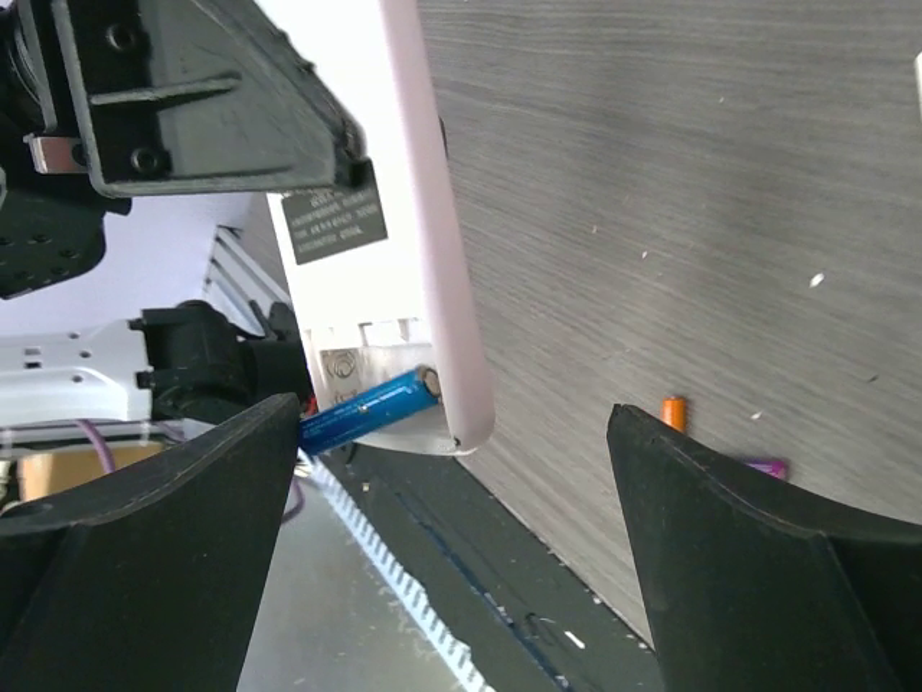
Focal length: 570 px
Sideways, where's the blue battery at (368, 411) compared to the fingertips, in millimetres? Left by 19 millimeters.
